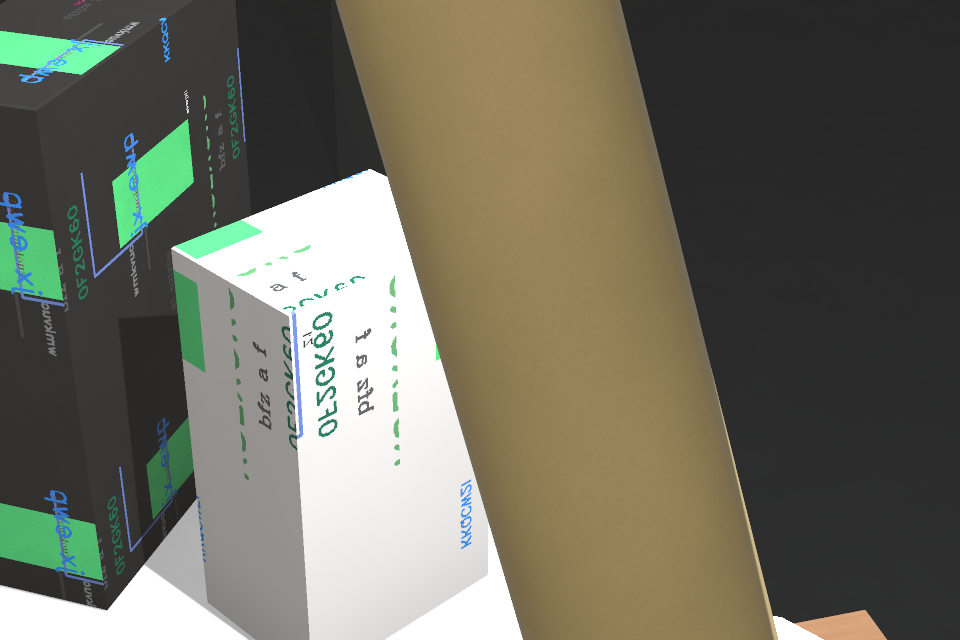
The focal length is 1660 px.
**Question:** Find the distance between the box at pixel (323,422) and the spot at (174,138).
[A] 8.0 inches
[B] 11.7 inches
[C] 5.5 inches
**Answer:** [C] 5.5 inches

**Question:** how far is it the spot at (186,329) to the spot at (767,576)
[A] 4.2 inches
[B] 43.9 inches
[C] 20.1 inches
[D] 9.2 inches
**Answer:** [B] 43.9 inches

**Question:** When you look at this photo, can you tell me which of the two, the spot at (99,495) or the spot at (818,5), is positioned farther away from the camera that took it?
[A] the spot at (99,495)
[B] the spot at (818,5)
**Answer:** [B] the spot at (818,5)

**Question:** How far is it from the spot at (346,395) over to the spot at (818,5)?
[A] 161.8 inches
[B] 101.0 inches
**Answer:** [B] 101.0 inches

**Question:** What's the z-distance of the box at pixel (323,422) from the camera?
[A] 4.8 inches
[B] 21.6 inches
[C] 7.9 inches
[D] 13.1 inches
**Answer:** [B] 21.6 inches

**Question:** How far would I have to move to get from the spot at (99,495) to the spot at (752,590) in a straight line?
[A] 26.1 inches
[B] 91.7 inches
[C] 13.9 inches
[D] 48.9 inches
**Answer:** [C] 13.9 inches

